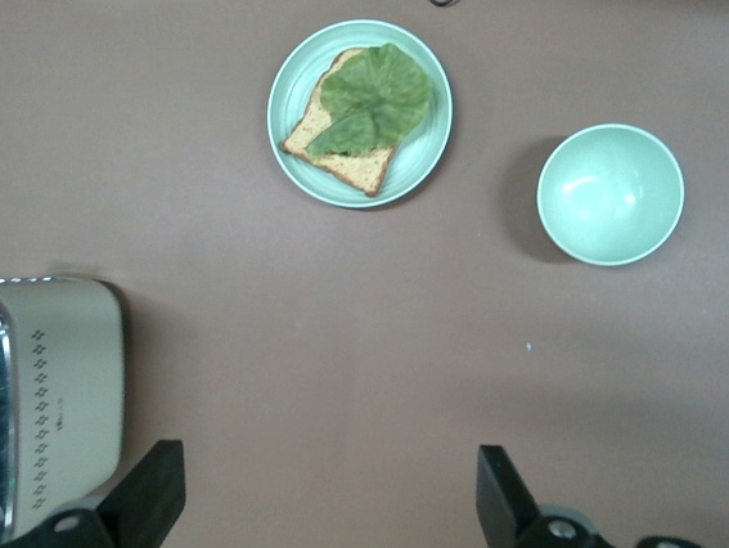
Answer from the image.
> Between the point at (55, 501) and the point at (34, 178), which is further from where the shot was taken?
The point at (34, 178)
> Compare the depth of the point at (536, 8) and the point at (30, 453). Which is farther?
The point at (536, 8)
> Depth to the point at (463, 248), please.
54.6 centimeters
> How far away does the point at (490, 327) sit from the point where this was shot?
54.4 centimeters
